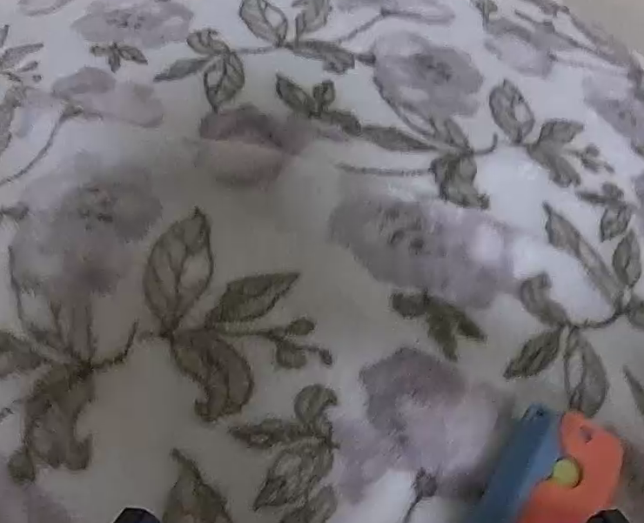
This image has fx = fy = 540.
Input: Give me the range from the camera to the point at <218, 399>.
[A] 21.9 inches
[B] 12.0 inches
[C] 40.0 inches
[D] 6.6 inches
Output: [D] 6.6 inches
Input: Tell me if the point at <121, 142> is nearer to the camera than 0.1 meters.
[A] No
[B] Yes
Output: [A] No
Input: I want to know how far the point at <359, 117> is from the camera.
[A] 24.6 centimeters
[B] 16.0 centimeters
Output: [A] 24.6 centimeters
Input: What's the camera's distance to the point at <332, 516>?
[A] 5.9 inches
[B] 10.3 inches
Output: [A] 5.9 inches
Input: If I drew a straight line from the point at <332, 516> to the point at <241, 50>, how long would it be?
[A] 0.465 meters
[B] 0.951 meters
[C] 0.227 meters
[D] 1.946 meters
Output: [C] 0.227 meters
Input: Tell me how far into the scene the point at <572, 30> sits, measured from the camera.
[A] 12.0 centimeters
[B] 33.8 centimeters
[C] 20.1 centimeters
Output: [B] 33.8 centimeters
